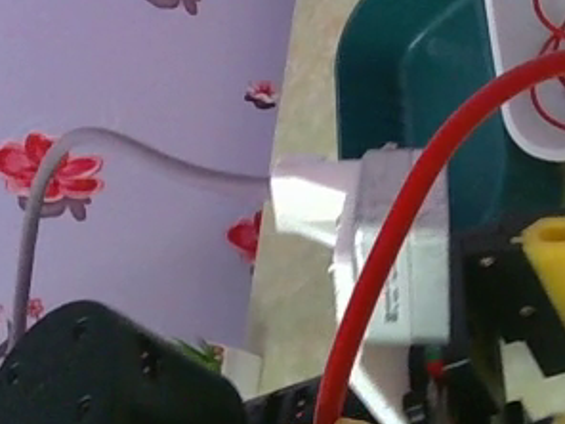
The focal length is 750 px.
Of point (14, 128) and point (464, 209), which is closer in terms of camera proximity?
point (464, 209)

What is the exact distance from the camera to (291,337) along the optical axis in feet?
2.347

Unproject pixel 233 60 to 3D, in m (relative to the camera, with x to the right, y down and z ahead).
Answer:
(-0.059, -0.185, 0.899)

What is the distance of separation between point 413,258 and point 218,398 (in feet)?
0.264

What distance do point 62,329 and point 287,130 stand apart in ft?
1.973

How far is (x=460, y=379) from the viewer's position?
21.5cm

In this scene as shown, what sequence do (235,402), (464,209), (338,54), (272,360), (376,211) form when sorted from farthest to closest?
(272,360) → (338,54) → (464,209) → (235,402) → (376,211)

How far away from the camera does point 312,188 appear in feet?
0.694

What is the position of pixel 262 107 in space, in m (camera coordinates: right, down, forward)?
(-0.024, -0.129, 0.915)

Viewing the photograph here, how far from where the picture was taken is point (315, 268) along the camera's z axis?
70.1cm

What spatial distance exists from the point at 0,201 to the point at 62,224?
6.5 centimetres

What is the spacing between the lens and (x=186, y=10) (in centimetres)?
87.2

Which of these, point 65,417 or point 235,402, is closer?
point 65,417

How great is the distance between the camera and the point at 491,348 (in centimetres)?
24.0

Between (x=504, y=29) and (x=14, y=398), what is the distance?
35.2cm

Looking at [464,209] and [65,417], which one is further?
[464,209]

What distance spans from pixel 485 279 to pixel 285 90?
606mm

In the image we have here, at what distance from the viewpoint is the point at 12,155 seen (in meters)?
0.773

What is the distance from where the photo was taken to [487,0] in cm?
45.4

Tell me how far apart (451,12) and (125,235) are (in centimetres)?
43.4

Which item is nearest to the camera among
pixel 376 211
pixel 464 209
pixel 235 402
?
pixel 376 211

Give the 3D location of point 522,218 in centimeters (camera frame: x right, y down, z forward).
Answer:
(8.7, 0.2, 26.7)

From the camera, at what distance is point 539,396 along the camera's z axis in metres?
0.446
